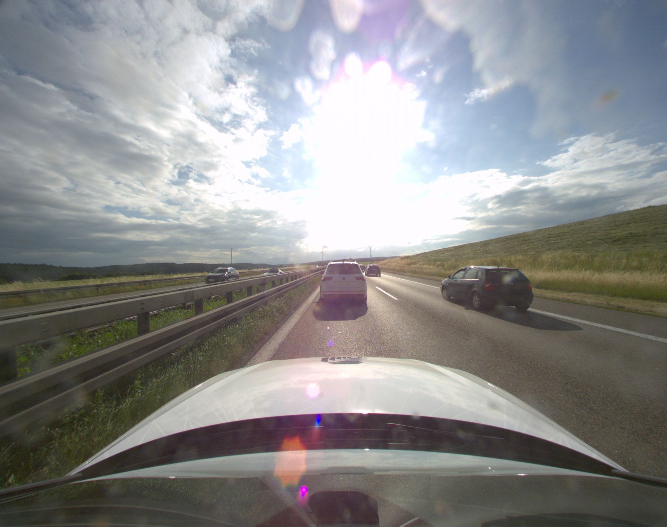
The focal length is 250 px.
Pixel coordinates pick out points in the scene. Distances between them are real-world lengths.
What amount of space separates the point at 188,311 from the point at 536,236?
295 ft

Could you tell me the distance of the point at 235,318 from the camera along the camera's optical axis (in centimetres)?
546

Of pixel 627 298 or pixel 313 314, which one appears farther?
pixel 627 298

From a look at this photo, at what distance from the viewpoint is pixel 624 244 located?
3191cm

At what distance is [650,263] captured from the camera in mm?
17123

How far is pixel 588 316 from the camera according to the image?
23.1ft

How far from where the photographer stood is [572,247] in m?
38.6

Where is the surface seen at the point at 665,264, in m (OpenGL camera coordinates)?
(23.54, -0.18, -17.95)

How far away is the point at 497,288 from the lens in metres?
7.41

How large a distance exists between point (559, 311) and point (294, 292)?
9.20 meters

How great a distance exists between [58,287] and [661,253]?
1793 inches

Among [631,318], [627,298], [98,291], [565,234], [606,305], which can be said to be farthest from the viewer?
[565,234]

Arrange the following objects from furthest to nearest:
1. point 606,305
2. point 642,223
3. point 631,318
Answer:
1. point 642,223
2. point 606,305
3. point 631,318

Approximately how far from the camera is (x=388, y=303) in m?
9.51

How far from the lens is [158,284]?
71.8 ft

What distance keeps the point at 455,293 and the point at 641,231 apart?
48.6 metres

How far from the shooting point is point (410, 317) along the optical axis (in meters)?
6.95

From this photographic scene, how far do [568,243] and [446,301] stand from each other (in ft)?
161

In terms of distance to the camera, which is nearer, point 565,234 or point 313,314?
point 313,314

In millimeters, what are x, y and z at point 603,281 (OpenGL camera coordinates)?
(13454, -996, -12636)

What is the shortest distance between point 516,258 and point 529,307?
36721mm

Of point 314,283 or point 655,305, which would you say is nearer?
point 655,305

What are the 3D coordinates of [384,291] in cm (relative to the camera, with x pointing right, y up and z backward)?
(250, -160, -1353)
